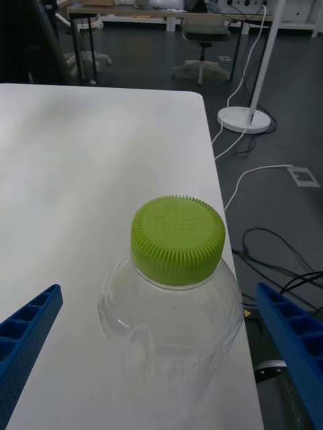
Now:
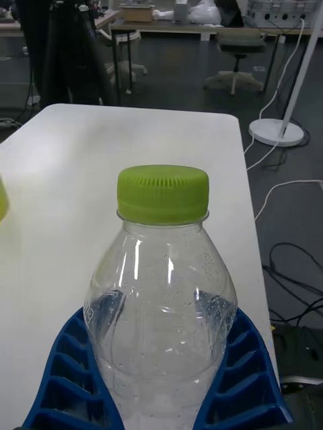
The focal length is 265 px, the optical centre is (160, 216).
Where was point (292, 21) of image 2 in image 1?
[254, 7]
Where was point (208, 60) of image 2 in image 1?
[175, 50]
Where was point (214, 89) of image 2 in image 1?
[182, 79]
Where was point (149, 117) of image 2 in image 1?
[106, 96]
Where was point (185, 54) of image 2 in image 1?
[151, 44]
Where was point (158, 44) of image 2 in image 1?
[123, 34]
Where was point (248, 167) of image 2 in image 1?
[217, 156]
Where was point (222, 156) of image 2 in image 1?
[186, 133]
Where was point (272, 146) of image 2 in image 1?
[240, 134]
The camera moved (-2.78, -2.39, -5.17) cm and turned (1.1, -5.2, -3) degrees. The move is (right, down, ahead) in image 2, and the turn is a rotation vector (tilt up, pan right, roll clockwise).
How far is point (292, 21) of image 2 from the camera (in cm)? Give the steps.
In image 1: (254, 7)
Lens distortion: small
Without the rotation = (254, 7) rotated by (-1.1, 5.2, 3) degrees = (292, 13)
Parallax in y = 13 - 21 = -8 px, too small to triangulate
Depth by eye ~ 205.5 cm
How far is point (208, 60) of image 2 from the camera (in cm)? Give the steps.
In image 1: (175, 50)
Lens distortion: small
Without the rotation = (175, 50) rotated by (-1.1, 5.2, 3) degrees = (208, 57)
Parallax in y = 57 - 60 = -3 px, too small to triangulate
Depth by eye ~ 416.1 cm
